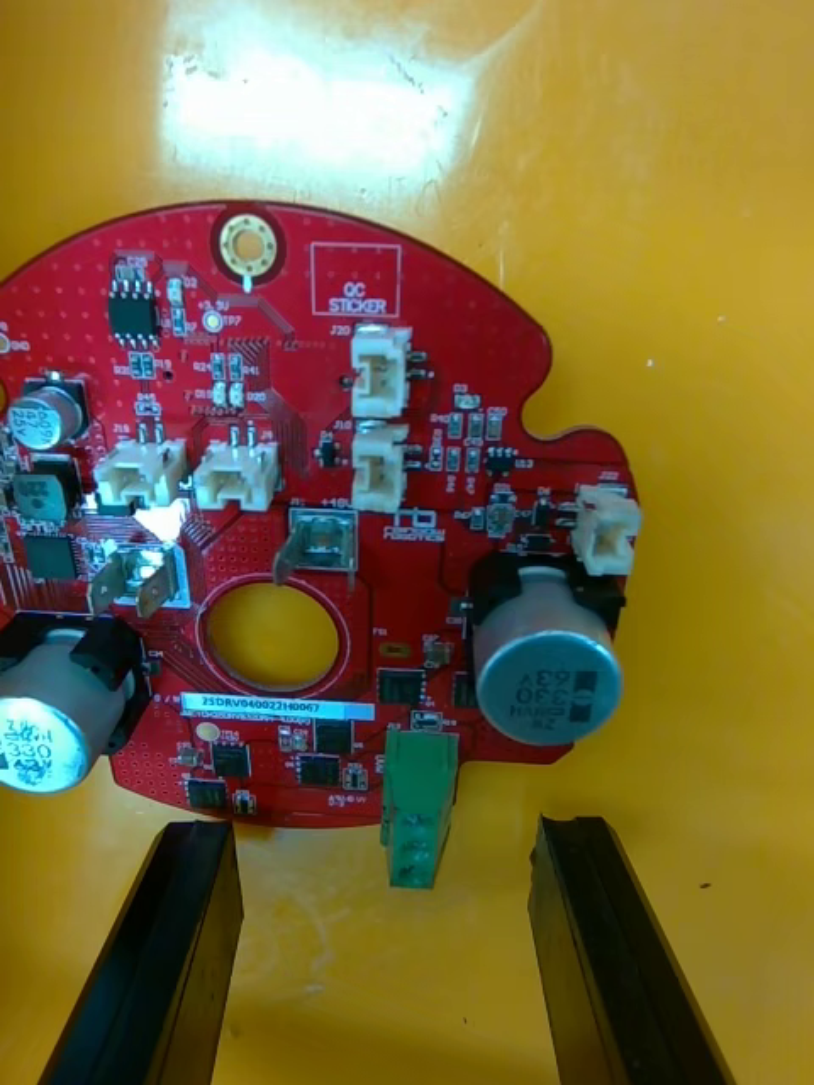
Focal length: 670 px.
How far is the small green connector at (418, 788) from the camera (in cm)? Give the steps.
Real size ≈ 2.1 cm
Edges: (413, 887), (422, 733)
Size in pixels = √((422 - 413)² + (887 - 733)²) = 154 px
Distance from the camera = focal length · real size / size in pixels = 670 · 2.1 / 154 = 9.1 cm
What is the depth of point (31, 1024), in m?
0.125
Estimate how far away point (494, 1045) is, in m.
0.121
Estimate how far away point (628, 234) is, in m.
0.081
